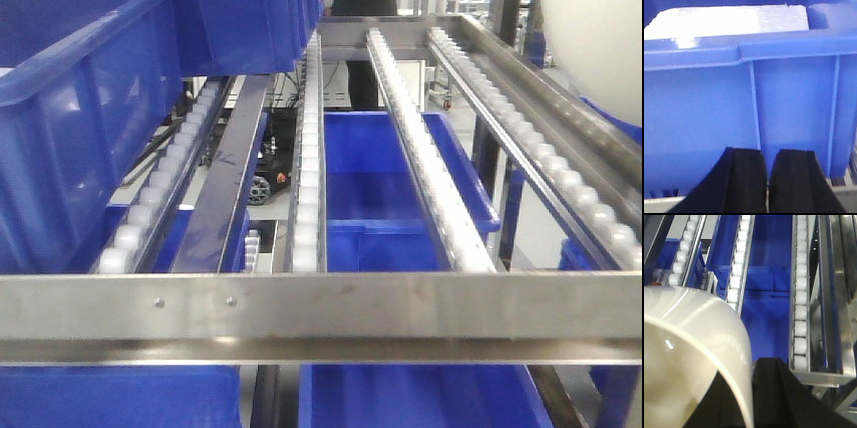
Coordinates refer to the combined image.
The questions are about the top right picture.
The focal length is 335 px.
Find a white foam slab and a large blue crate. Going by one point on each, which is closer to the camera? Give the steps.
White foam slab: pixel (726, 22), depth ≈ 50.9 cm
Large blue crate: pixel (720, 79), depth ≈ 26.4 cm
Compare the depths: 26.4 < 50.9
Answer: large blue crate
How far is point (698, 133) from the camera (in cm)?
30.0
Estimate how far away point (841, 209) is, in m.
0.086
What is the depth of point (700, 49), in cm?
23.0
